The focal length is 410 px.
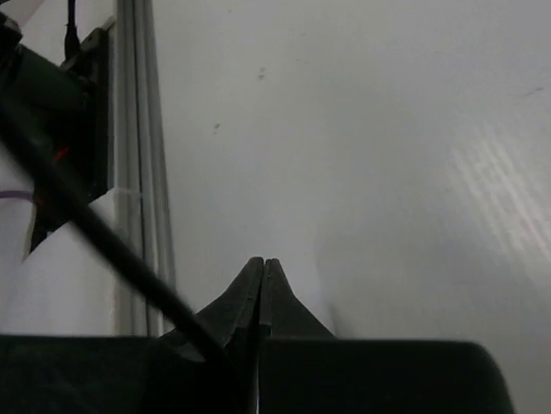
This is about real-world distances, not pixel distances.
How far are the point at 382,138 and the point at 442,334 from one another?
0.275ft

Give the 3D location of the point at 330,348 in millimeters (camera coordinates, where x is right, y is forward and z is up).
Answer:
(4, 33, -11)

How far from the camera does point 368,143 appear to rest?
0.587ft

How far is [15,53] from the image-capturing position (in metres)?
0.288

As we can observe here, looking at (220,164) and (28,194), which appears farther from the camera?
(28,194)

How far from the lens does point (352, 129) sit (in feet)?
0.615

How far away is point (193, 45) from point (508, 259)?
0.254 meters

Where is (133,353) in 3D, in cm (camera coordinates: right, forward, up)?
(-1.2, 3.3, -1.2)

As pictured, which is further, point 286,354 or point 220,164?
point 220,164

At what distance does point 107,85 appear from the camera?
341 millimetres

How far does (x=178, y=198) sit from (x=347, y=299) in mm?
128

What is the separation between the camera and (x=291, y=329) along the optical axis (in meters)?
0.082

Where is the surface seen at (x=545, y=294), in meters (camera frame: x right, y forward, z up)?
(0.083, 0.122, -0.027)

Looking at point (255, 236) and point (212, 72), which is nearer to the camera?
point (255, 236)

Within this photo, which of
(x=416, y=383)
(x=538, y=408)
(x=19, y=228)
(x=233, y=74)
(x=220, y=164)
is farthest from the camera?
(x=19, y=228)

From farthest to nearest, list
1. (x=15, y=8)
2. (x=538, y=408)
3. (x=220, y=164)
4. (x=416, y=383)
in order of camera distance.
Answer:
(x=15, y=8) > (x=220, y=164) > (x=538, y=408) > (x=416, y=383)

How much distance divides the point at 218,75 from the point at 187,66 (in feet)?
0.130

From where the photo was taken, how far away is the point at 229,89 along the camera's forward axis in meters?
0.253

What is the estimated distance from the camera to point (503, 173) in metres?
0.142

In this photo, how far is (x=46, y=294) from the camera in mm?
287

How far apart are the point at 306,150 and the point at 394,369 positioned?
17.2 centimetres

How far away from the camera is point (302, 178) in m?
0.194

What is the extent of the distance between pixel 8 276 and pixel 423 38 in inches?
14.13
